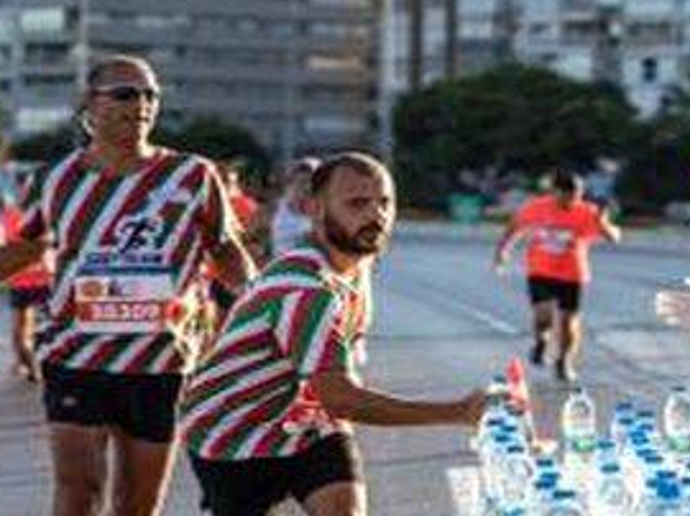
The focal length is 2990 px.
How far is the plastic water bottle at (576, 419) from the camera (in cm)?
982.8
